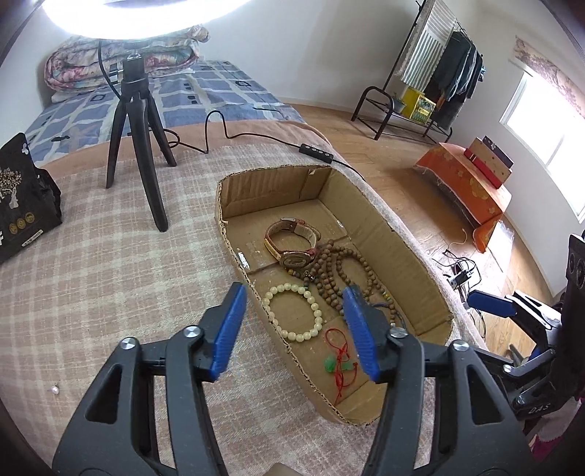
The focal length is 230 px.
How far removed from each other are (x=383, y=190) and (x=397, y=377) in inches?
46.14

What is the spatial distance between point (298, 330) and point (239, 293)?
12.5 centimetres

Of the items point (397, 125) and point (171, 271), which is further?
point (397, 125)

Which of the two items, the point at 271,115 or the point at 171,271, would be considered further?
the point at 271,115

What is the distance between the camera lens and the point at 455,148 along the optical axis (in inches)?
51.73

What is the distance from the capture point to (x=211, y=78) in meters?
0.743

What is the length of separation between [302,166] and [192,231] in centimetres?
15.6

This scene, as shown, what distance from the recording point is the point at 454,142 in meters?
2.151

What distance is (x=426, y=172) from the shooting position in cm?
139.8

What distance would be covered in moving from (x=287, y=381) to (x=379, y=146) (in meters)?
1.710

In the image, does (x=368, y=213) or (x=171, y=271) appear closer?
(x=171, y=271)

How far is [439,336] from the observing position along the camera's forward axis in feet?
0.597

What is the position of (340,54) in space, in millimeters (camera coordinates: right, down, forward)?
(378, -1413, 1374)

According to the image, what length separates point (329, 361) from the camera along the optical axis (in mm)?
185

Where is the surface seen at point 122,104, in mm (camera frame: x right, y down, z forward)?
(-183, -136, 161)

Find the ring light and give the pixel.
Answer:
(139,14)

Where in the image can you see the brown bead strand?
(329, 271)

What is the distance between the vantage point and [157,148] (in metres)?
0.327

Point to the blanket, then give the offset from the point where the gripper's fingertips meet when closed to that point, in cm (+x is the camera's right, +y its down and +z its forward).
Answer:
[109, 256], offset (-20.6, -0.7, 6.0)

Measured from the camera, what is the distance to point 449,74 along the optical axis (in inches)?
49.72
